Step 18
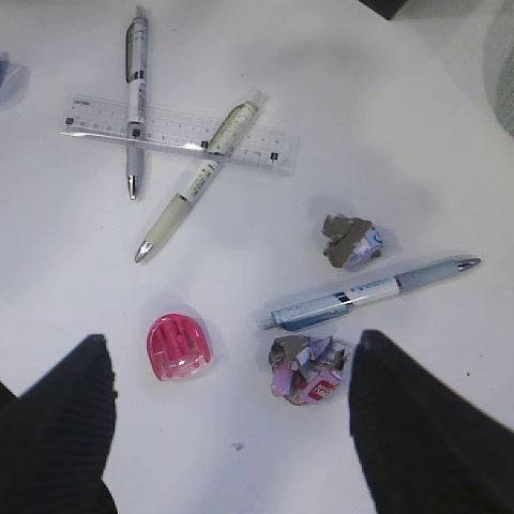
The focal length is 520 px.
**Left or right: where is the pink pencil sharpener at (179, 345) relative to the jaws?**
Left

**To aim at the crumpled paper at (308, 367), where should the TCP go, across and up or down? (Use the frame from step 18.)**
Right: 0.052 m / down: 0.133 m

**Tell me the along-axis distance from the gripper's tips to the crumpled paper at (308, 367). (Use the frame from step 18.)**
0.159 m

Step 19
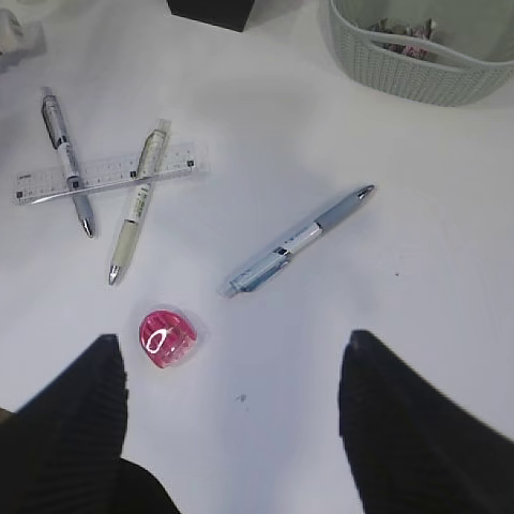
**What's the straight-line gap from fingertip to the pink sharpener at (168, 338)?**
0.290 m

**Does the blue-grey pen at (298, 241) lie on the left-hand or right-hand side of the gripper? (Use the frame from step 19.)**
Right

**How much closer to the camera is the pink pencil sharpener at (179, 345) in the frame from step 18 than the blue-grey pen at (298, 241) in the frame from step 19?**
0.078 m

